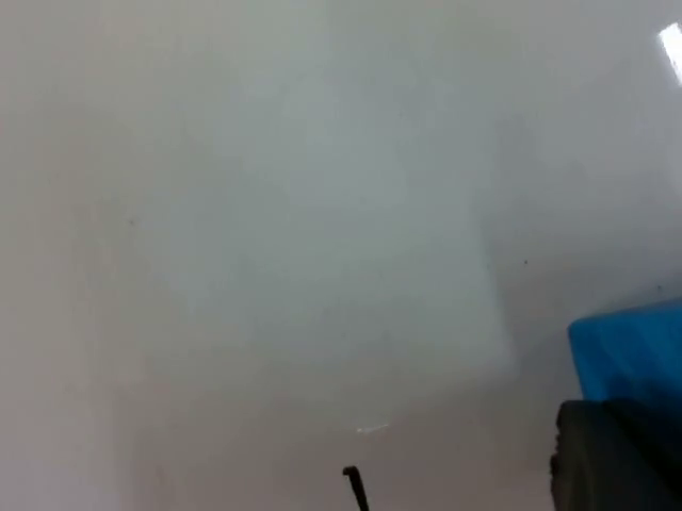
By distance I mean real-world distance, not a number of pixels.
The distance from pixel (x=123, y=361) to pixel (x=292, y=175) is 5 centimeters.
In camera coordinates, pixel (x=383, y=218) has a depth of 14 centimeters.
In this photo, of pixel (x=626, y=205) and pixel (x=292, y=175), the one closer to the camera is pixel (x=292, y=175).
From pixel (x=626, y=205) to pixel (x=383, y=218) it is 6 centimeters.
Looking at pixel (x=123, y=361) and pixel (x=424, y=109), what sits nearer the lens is pixel (x=123, y=361).
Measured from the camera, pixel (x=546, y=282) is 15 centimeters away.
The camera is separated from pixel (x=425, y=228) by 14 centimeters.
